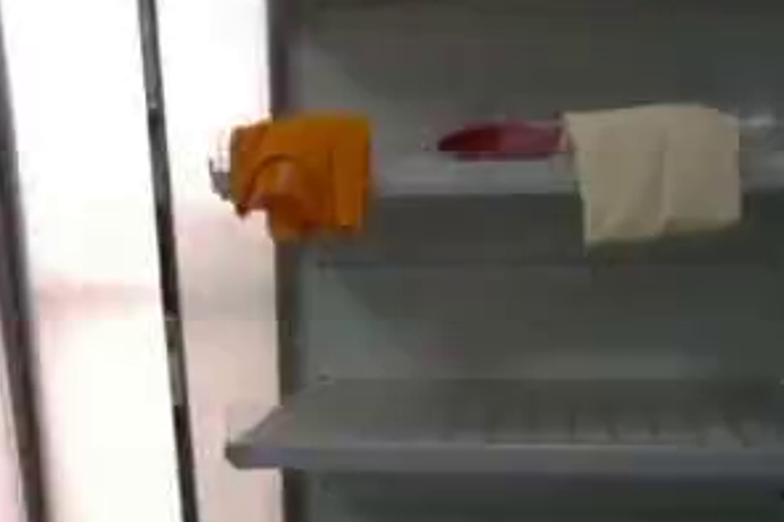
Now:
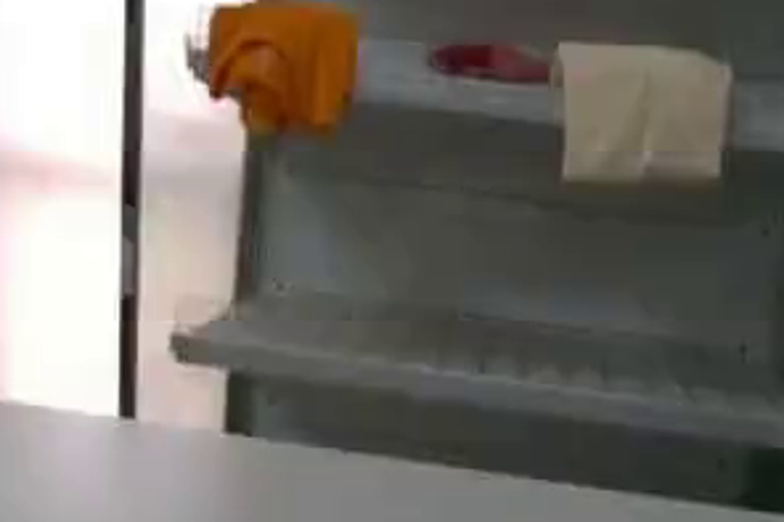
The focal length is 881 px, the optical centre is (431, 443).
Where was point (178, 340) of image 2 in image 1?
[232, 448]
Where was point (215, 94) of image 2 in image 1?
[241, 210]
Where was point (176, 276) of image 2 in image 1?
[224, 387]
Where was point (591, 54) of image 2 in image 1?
[598, 122]
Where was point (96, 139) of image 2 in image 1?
[135, 260]
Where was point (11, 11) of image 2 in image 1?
[45, 154]
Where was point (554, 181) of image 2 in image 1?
[578, 247]
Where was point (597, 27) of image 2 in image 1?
[599, 90]
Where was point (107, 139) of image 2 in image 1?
[145, 259]
